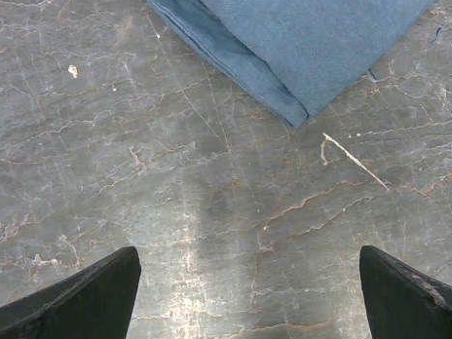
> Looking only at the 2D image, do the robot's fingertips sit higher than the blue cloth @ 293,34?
no
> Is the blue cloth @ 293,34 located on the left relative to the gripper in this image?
no
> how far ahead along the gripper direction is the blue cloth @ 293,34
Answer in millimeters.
181
